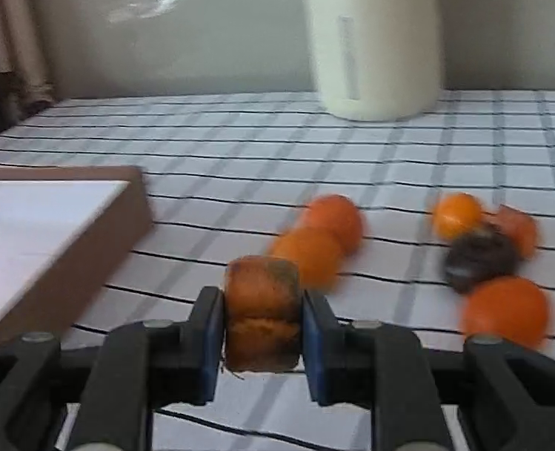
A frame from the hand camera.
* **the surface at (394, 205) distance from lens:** 38.1 centimeters
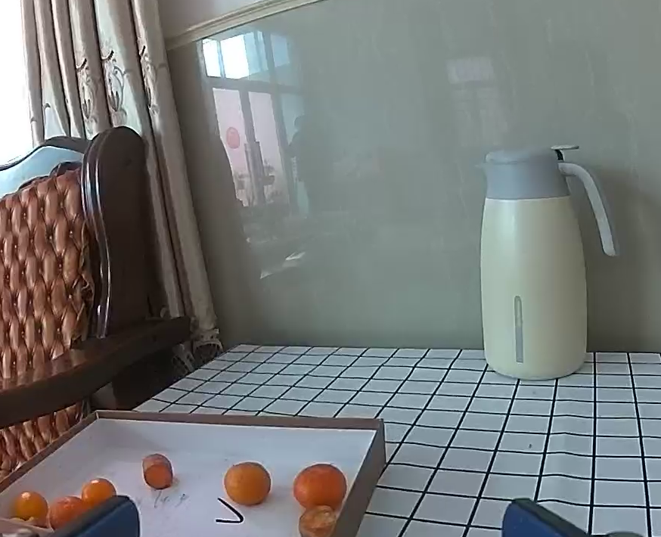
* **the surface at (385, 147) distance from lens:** 80.7 centimeters
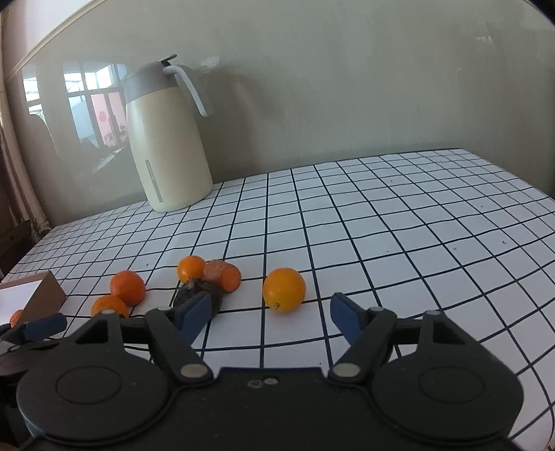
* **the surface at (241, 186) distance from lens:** 47.7 centimeters
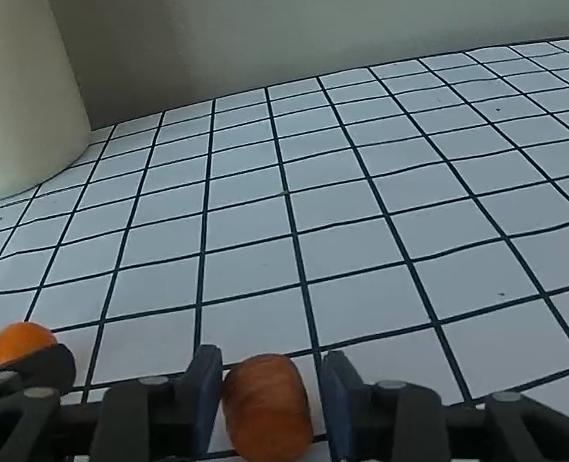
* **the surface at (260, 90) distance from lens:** 45.6 centimeters
